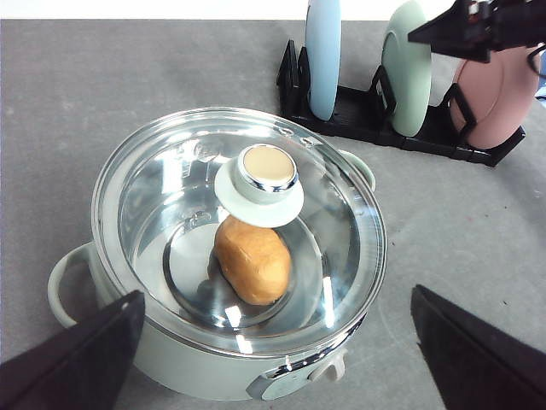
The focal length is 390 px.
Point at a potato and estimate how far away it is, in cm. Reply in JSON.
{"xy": [252, 255], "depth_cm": 34.8}
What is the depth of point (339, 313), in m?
0.310
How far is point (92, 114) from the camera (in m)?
0.532
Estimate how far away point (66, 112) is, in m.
0.523
